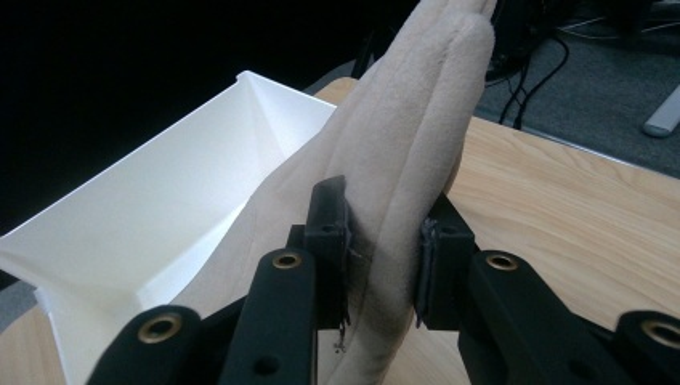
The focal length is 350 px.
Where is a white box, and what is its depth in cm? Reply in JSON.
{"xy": [111, 251], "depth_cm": 36.1}
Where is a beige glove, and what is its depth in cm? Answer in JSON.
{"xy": [388, 143], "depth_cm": 8.3}
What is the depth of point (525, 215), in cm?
34.7
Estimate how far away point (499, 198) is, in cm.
36.8
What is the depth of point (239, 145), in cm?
41.3
